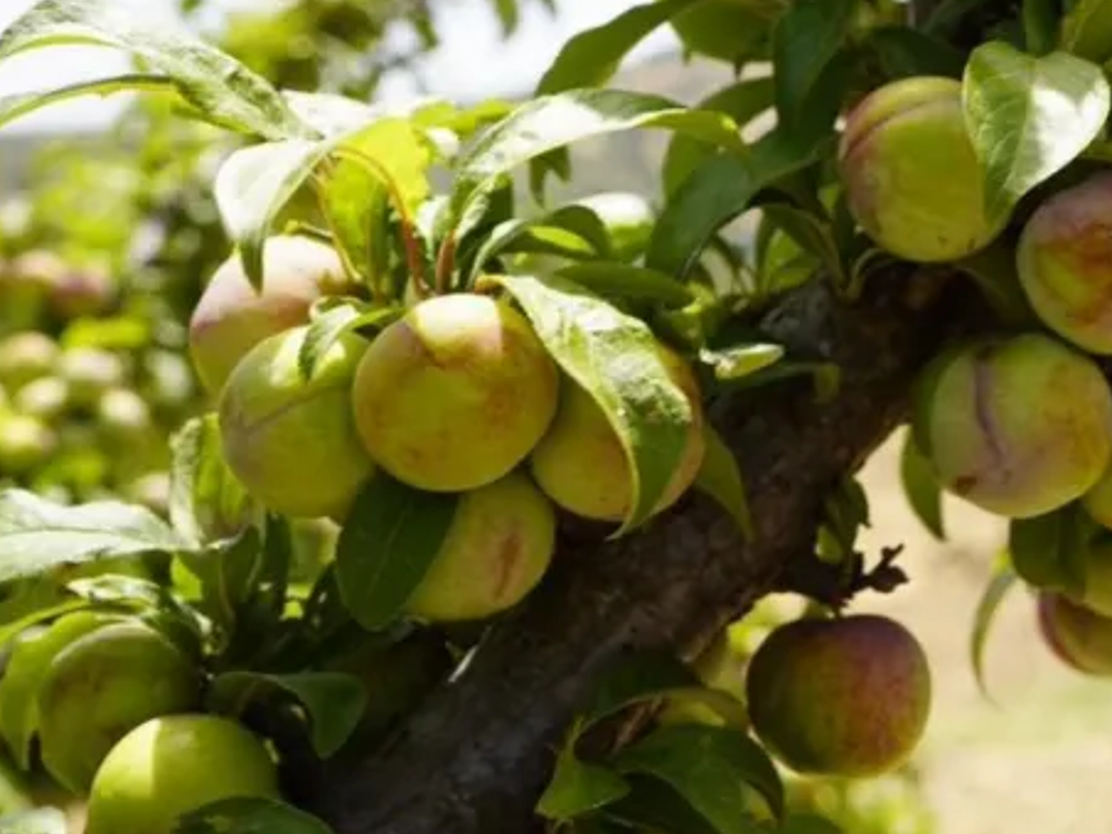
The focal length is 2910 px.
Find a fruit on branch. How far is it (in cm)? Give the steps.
Position in the image: (456, 394)
Endpoints: (367, 453), (535, 335)
Span in pixels = sqrt((535 - 367)^2 + (453 - 335)^2) = 205 px
Actual span ≈ 4.6 cm
Depth = focal length * actual span / span in pixels = 2910 * 4.6 / 205 = 65.3 cm
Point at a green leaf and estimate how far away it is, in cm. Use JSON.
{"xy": [40, 537], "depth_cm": 71.4}
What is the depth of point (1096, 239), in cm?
68.8
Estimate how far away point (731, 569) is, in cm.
73.9
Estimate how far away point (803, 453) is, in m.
0.756
